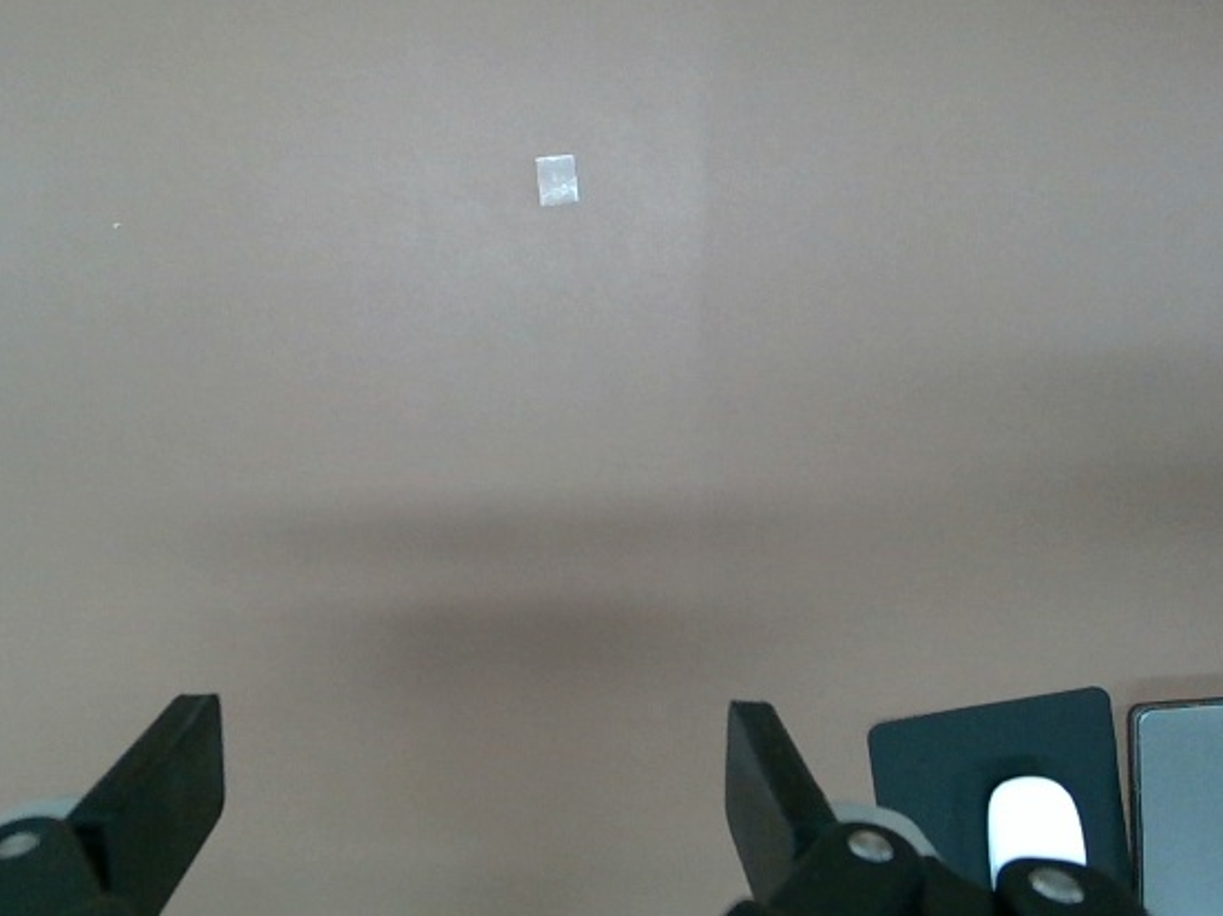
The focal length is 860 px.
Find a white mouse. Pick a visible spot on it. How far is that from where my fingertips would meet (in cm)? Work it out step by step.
Where the fingertips would meet: pixel (477, 718), depth: about 16.4 cm
White mouse: pixel (1033, 817), depth: about 55.5 cm
Ahead = object depth - fingertip depth = 55.5 - 16.4 = 39.1 cm
Right of the fingertips: about 33.9 cm
Down from the fingertips: about 21.4 cm
Straight-line distance = sqrt(ahead^2 + right^2 + down^2) = sqrt(39.1^2 + 33.9^2 + 21.4^2) = 56.0 cm
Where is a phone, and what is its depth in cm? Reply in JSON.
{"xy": [1179, 740], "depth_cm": 55.5}
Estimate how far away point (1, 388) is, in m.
0.55
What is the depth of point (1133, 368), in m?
0.55
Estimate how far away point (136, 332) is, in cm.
54.6
